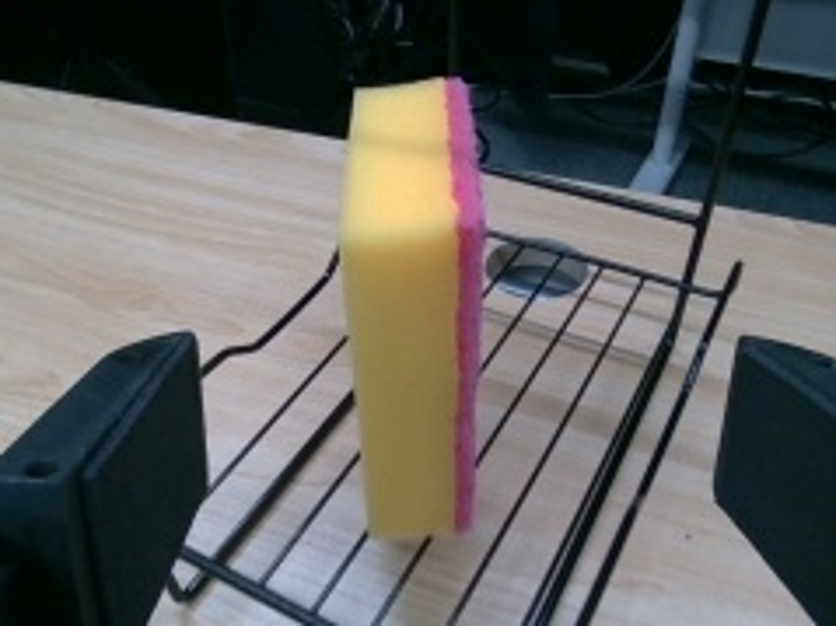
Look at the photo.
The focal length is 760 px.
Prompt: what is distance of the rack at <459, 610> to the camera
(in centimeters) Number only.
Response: 24.3

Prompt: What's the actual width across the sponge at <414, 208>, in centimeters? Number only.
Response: 2.9

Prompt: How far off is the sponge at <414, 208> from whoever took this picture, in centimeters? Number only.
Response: 15.6

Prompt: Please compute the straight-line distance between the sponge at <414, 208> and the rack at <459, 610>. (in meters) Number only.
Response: 0.142

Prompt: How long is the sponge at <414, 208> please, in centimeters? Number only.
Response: 12.4

